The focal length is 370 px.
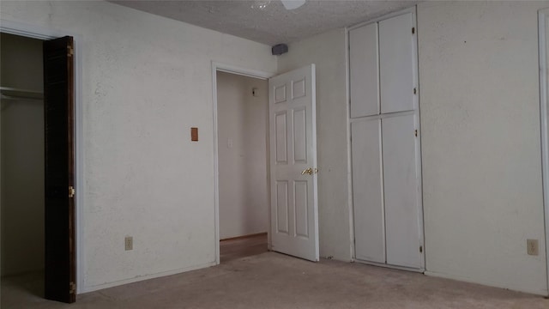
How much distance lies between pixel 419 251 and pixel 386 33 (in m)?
2.06

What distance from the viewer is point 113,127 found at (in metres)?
3.18

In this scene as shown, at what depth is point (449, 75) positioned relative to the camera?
3152mm

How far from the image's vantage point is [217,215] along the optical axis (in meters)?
3.84

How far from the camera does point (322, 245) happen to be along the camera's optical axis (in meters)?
4.07

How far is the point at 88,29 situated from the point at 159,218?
174cm

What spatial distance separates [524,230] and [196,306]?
246 cm

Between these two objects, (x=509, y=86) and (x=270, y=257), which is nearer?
(x=509, y=86)

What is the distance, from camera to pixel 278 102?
430 centimetres

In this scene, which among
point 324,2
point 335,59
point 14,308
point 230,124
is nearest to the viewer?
point 14,308

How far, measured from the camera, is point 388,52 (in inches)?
139

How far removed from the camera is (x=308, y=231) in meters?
3.85

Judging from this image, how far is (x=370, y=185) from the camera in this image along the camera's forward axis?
3.65 meters

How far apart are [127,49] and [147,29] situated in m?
0.30

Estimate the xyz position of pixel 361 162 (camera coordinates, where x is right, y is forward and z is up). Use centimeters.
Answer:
(89, 373, -8)

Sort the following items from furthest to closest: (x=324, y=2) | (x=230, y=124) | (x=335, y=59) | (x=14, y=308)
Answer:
(x=230, y=124) > (x=335, y=59) > (x=324, y=2) > (x=14, y=308)

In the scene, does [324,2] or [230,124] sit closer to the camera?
[324,2]

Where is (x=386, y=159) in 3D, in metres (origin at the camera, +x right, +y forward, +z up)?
(1.08, 3.53, -0.05)

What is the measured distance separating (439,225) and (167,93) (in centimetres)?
276

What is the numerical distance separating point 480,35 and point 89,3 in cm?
325

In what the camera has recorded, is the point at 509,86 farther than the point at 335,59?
No

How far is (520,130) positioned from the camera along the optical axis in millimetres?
2783

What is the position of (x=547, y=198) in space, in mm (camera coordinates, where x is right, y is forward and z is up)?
(1971, 2648, -319)
